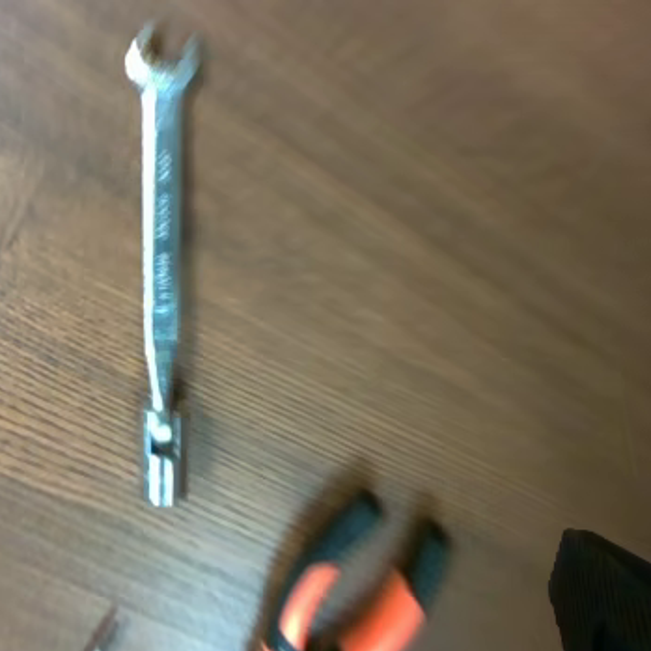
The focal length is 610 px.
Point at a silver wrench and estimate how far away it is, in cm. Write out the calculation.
Location: (161, 77)
Edges: (162, 60), (162, 506)
Span in pixels = 506 − 60 = 446 px
True span ≈ 14.6 cm
Distance = focal length × true span ÷ span in pixels = 610 × 14.6 ÷ 446 = 20.0 cm
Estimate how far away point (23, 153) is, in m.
0.185
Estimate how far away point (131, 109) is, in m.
0.187
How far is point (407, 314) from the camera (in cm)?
21.5
